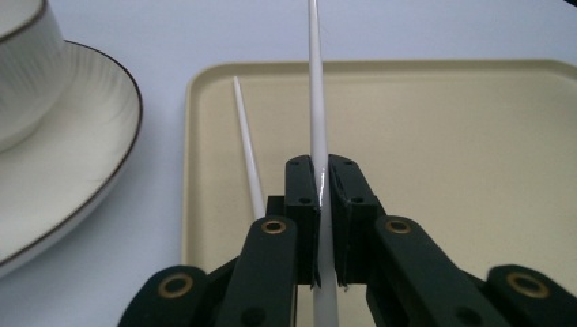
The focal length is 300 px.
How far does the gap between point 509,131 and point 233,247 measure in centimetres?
22.8

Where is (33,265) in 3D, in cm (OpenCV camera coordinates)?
(-11.5, 4.6, 13.2)

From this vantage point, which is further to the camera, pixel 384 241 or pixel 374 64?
pixel 374 64

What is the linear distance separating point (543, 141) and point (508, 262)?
12.8cm

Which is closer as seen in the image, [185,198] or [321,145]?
[321,145]

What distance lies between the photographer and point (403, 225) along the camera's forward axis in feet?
0.234

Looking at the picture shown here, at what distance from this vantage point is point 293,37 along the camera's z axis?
29.5cm

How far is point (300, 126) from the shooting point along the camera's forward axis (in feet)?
0.682

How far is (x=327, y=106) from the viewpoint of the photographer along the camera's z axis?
225 millimetres

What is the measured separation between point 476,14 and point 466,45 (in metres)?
0.112

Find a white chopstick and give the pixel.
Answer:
(315, 82)

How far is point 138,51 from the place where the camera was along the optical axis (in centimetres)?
25.1

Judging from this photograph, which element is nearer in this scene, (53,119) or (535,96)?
(53,119)

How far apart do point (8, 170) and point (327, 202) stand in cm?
17.3

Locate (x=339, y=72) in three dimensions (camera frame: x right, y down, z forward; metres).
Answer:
(0.043, -0.078, 0.252)

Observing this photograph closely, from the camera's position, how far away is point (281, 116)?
0.212 metres

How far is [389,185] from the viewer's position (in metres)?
0.182

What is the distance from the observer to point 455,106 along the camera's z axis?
0.800ft
